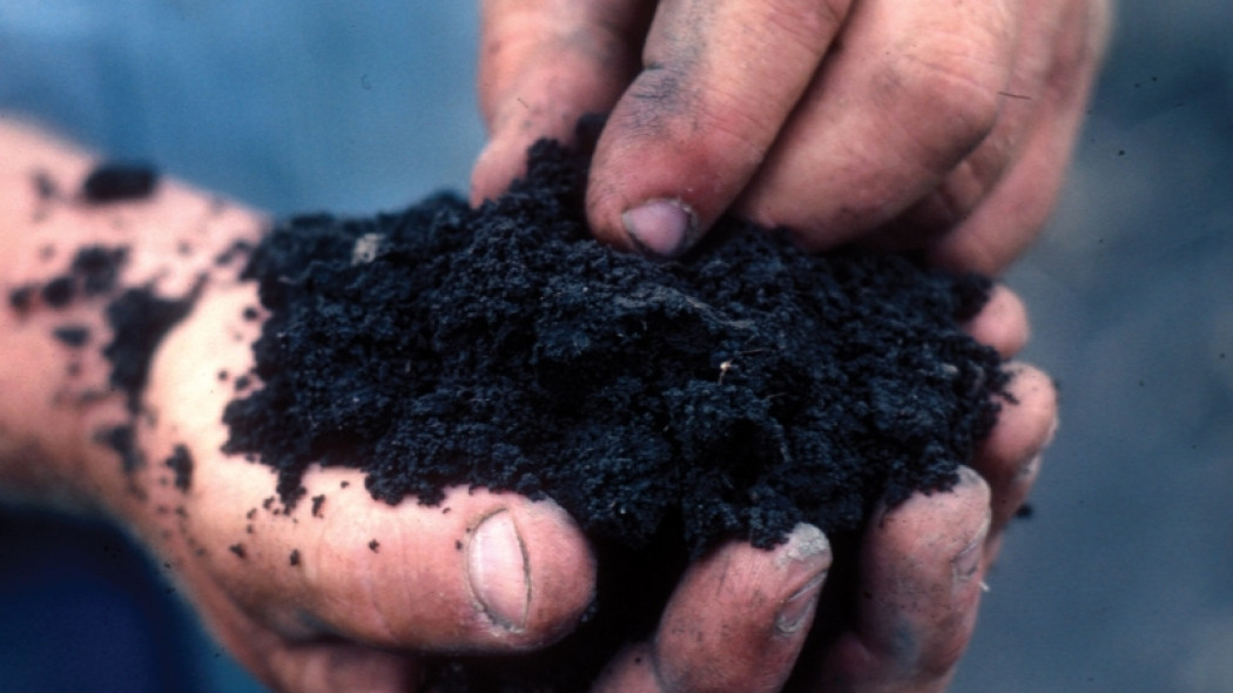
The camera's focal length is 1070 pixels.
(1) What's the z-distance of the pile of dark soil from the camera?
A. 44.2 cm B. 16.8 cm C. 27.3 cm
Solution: B
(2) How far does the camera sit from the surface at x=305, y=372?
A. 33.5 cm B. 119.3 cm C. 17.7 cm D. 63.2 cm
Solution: C
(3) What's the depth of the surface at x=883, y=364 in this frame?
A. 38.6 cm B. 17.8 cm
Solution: B
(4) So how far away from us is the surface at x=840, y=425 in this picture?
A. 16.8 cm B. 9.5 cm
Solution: A
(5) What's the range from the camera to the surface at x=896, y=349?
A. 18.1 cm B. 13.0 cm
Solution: A
